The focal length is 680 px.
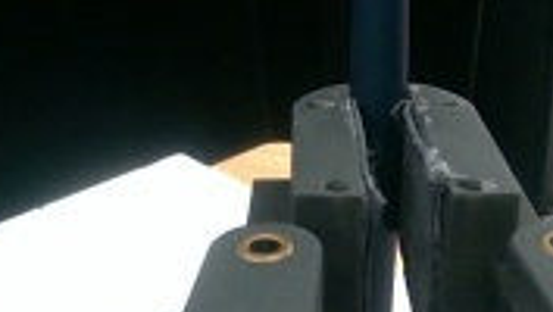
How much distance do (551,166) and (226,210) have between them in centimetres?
129.0

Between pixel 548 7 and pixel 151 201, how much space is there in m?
1.117

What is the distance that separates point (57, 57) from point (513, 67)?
0.967 metres

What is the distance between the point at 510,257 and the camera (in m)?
0.070

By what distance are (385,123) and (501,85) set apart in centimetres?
145.9

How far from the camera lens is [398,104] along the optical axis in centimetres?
9.7

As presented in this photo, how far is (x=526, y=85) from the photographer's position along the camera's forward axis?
1450 mm

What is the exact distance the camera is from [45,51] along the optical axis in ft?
2.830

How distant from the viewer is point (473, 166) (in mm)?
80

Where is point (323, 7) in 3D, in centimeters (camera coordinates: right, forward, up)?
(9.3, 131.6, 28.6)

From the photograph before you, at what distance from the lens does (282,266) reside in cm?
7.0

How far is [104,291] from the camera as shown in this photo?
1.365 feet

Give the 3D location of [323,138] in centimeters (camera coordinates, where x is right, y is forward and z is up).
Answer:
(0.6, 9.0, 0.2)

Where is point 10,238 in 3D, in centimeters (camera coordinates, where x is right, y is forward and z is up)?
(-18.1, 48.5, -5.7)

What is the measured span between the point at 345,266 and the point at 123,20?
90.8 cm

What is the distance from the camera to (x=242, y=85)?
1.166 meters

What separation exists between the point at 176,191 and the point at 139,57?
1.633 feet

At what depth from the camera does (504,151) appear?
5.069ft
